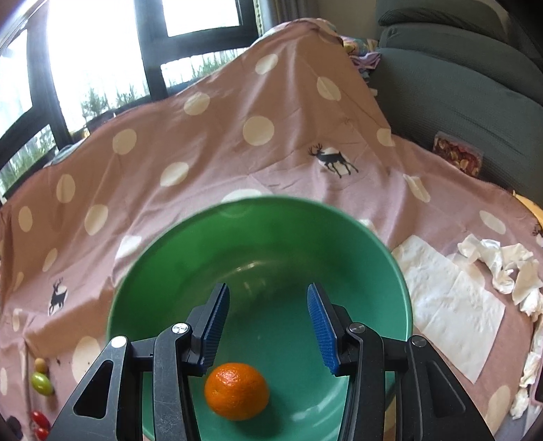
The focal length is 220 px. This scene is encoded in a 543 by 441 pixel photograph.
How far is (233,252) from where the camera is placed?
20.9 centimetres

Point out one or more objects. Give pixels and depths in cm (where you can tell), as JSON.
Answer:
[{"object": "green bowl", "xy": [257, 244], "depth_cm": 20.9}, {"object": "windows", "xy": [96, 55]}, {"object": "orange", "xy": [236, 390], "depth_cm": 9.7}]

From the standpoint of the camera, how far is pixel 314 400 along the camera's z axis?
122 millimetres

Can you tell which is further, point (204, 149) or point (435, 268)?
point (204, 149)

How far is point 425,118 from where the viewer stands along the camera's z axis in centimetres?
38.2

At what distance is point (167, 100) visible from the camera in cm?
45.4

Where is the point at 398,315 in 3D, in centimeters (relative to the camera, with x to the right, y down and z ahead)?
(7.8, 5.7, 10.6)

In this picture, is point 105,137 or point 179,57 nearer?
point 105,137

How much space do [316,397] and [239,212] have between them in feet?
0.58

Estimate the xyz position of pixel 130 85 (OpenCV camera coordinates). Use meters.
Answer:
(-0.756, -0.749, 0.815)

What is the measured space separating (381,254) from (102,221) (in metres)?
0.47

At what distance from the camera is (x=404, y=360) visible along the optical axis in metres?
0.06

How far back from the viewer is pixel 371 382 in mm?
46

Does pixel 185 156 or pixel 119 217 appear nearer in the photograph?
pixel 119 217

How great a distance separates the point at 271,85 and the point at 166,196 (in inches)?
13.11

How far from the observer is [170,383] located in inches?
1.80

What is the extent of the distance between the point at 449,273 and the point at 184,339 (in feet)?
0.89

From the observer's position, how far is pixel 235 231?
0.676 feet
